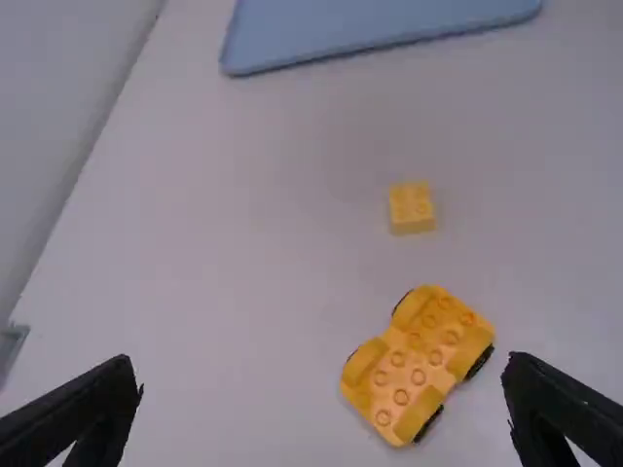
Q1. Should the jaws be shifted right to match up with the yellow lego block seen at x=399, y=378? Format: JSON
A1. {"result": true}

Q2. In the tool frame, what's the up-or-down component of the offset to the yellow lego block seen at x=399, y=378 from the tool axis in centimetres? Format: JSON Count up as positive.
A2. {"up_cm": -10.1}

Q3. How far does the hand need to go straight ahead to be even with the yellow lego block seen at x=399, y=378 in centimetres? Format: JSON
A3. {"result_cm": 9.4}

